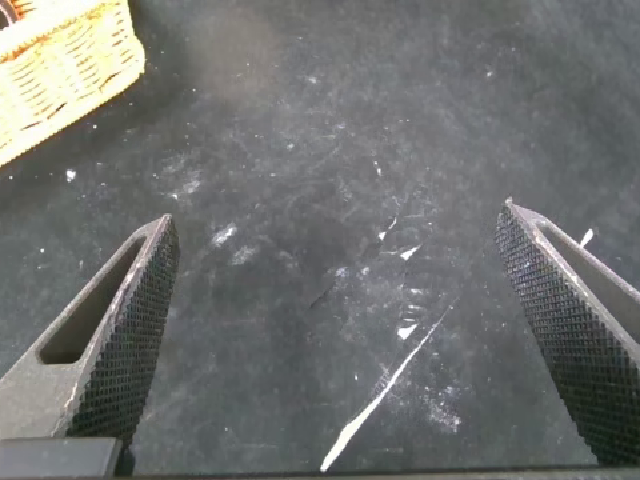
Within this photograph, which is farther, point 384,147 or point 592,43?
point 592,43

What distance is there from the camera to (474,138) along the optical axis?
11.83 inches

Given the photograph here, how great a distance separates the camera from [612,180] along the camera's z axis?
314 millimetres

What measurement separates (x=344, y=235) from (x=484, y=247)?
9.0cm

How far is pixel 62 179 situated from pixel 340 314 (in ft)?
0.550

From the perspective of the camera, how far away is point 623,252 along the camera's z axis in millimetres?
292

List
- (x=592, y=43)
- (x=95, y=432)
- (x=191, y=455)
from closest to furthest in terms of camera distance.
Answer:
(x=95, y=432) < (x=191, y=455) < (x=592, y=43)

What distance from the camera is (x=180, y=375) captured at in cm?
20.6

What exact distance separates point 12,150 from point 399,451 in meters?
0.254

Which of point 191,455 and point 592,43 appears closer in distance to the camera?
point 191,455

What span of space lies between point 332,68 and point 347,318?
0.170 m

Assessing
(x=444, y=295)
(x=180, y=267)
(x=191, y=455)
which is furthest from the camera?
(x=444, y=295)

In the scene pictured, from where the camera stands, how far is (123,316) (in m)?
0.089

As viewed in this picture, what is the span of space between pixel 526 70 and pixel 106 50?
0.297 m

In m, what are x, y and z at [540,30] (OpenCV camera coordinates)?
(0.180, -0.172, 0.356)

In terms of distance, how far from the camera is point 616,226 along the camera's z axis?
0.980 feet

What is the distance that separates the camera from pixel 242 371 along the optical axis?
0.213 m

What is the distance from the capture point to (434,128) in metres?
0.295

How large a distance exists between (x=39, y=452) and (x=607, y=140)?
38.4 centimetres

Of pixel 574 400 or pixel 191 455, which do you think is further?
pixel 191 455

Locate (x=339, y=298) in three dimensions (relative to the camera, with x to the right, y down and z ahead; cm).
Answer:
(1.0, 3.2, 23.7)

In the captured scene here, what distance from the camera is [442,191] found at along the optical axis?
278 millimetres

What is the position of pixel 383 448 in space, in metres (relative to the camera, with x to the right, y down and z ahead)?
(0.031, 0.103, 0.213)
